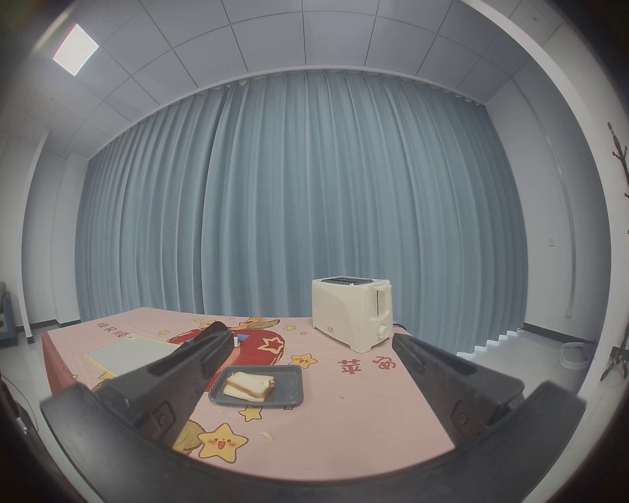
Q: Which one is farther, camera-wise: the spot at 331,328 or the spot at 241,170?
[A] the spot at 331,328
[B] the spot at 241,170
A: [B]
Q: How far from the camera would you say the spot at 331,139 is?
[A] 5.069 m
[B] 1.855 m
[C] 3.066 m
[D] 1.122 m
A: [D]
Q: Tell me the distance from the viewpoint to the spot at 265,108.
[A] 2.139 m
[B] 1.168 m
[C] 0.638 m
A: [B]
